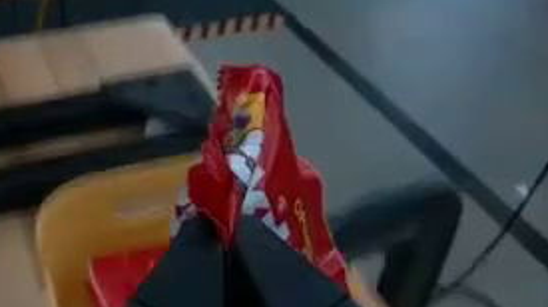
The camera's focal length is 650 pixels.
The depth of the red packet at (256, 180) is 10.9 cm.
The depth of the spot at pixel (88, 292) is 25.1 cm.
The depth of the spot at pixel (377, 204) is 29.8 cm.
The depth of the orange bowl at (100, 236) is 26.3 cm.
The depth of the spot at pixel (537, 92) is 213.1 cm.
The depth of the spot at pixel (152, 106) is 37.3 cm.
